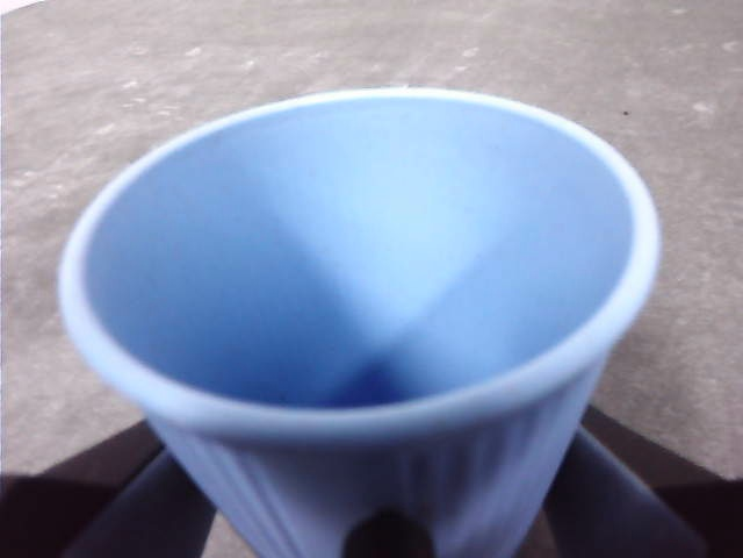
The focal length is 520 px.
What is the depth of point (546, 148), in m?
0.095
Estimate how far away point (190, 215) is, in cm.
10.2
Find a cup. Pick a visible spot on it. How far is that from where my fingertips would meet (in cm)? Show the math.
Where the fingertips would meet: pixel (380, 378), depth ~ 13.4 cm
Cup: pixel (360, 299), depth ~ 13.3 cm
Forward = object depth - fingertip depth = 13.3 - 13.4 = -0.1 cm
Right of the fingertips ~ -0.5 cm
Down from the fingertips ~ -2.0 cm
Distance = sqrt(forward**2 + right**2 + down**2) = sqrt((-0.1)**2 + (-0.5)**2 + (-2.0)**2) = 2.1 cm
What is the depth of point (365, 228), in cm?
12.3
